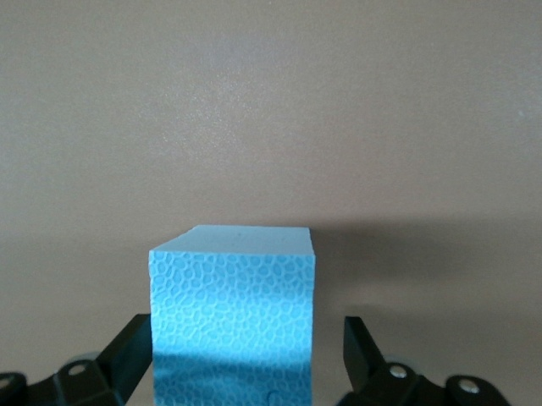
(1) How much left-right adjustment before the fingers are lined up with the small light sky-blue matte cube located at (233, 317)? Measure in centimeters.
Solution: 0.3 centimeters left.
